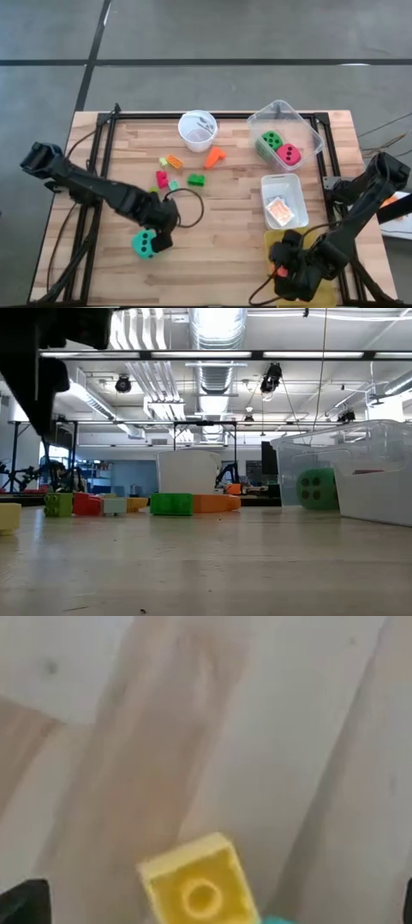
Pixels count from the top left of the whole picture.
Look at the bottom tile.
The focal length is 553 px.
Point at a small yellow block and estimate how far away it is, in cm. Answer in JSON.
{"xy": [198, 895], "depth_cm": 18.4}
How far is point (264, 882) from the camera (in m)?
0.211
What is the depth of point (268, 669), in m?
0.200
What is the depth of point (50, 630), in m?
0.188
